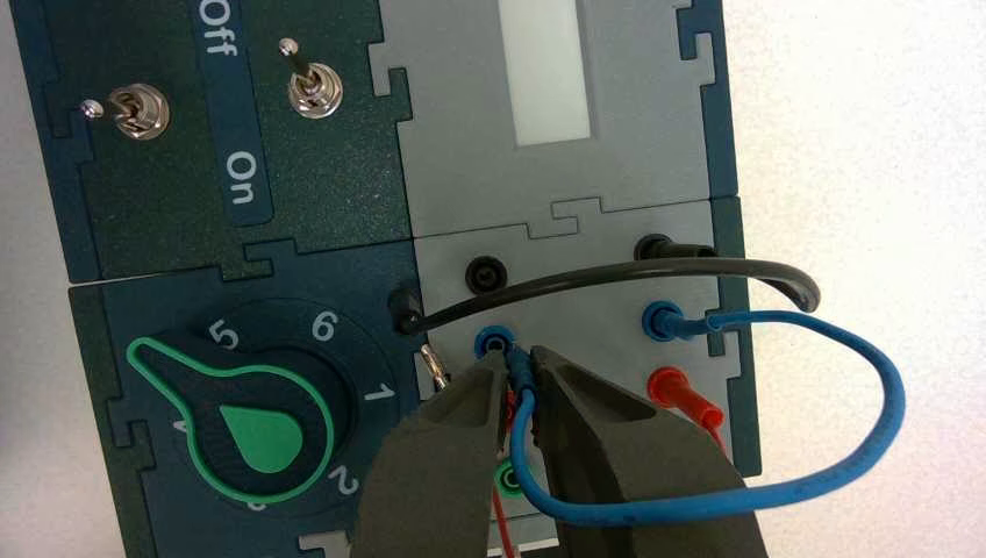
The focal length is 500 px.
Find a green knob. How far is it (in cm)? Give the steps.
Pixel: (263, 435)
Opposite edges: (210, 485), (237, 365)
Span in pixels = sqrt((237 - 210)^2 + (485 - 365)^2) = 123 px
True span ≈ 3.6 cm
Distance = focal length * true span / span in pixels = 500 * 3.6 / 123 = 14.6 cm
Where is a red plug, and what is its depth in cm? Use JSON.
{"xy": [680, 393], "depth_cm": 15.4}
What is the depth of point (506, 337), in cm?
16.1
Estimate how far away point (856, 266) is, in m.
0.26
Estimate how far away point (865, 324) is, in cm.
26.2
